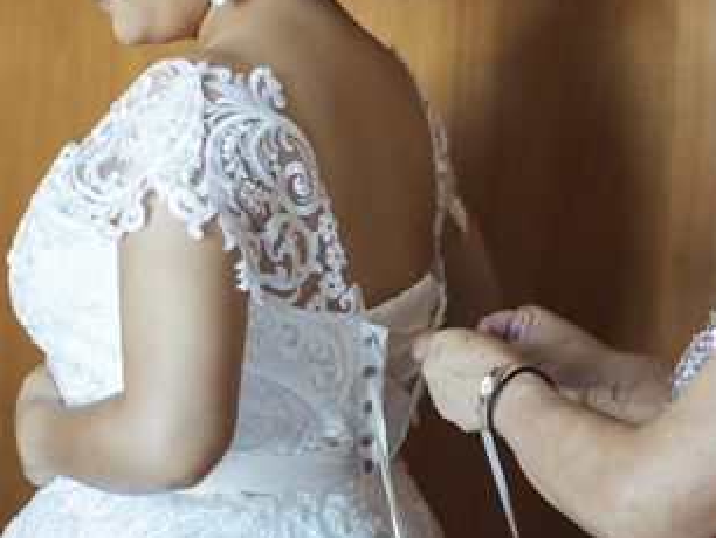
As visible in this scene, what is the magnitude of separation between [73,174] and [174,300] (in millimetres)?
195

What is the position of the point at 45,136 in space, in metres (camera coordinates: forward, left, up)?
(2.74, 0.52, 0.22)

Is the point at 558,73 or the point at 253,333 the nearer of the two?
the point at 253,333

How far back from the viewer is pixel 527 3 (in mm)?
2326

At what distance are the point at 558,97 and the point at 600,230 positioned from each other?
200 millimetres

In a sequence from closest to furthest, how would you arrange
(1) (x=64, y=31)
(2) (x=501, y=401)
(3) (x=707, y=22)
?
(2) (x=501, y=401)
(3) (x=707, y=22)
(1) (x=64, y=31)

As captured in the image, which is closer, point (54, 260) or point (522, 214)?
point (54, 260)

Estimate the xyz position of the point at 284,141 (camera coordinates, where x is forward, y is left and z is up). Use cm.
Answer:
(154, 7, 12)

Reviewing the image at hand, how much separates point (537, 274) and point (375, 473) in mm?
675

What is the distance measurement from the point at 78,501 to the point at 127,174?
416mm

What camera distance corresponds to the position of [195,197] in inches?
57.5

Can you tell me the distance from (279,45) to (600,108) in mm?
796

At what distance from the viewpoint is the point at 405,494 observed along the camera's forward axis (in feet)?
5.98

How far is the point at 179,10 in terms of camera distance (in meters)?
1.70

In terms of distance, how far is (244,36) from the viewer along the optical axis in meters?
1.62

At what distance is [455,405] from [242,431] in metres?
0.23

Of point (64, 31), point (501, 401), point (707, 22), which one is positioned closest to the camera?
point (501, 401)

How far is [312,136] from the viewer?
1.59 metres

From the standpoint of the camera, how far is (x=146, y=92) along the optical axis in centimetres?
154

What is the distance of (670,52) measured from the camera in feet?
7.28

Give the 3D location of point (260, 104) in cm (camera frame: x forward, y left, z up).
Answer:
(154, 9, 16)

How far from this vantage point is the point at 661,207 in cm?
226

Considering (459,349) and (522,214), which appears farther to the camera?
(522,214)
